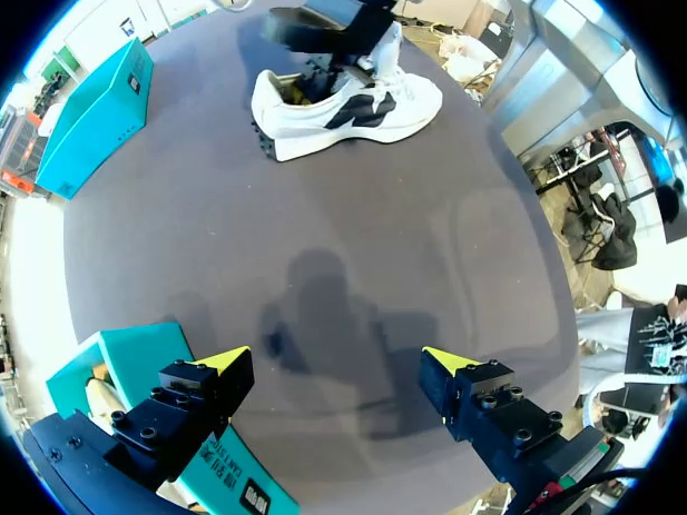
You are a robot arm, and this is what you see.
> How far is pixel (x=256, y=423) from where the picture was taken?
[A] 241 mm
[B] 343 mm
A
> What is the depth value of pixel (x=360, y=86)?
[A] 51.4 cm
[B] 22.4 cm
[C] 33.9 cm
B
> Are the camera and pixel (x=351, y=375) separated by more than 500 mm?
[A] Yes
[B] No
B
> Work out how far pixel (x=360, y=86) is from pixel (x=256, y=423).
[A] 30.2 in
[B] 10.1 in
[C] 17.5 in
C
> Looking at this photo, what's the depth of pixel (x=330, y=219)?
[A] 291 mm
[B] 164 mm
A
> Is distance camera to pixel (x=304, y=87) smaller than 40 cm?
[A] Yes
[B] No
A
